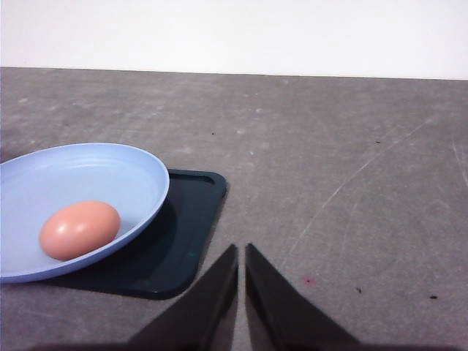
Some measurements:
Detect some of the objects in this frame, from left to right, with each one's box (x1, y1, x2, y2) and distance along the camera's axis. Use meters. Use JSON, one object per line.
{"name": "light blue plate", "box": [0, 143, 169, 282], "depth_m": 0.352}
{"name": "orange egg", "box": [39, 200, 121, 260], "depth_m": 0.250}
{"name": "black tray", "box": [45, 170, 227, 299], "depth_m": 0.270}

